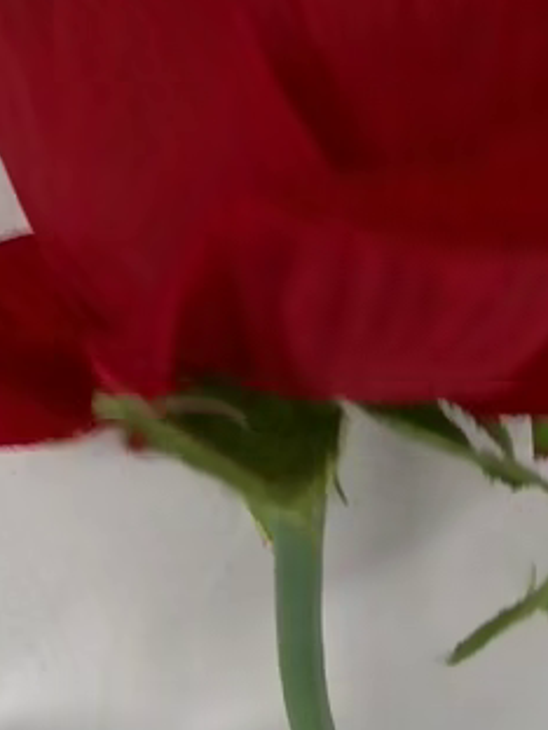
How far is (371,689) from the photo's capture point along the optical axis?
5.15 inches

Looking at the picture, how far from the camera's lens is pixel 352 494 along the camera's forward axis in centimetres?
12.4

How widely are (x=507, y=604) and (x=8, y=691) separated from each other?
0.231 feet

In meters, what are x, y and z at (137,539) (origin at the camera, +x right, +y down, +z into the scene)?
(-0.018, 0.023, 0.122)

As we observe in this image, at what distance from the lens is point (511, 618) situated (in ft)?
0.43

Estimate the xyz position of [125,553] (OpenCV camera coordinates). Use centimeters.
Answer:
(-2.0, 2.5, 12.3)

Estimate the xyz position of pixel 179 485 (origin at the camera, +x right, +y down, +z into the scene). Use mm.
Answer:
(-12, 16, 122)

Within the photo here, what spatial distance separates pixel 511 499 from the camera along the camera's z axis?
128mm

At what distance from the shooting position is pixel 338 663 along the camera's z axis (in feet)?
0.42

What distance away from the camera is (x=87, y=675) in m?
0.12

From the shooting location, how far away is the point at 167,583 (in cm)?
12.4

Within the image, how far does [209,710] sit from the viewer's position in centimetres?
12.8

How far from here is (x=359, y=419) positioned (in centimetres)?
12.2
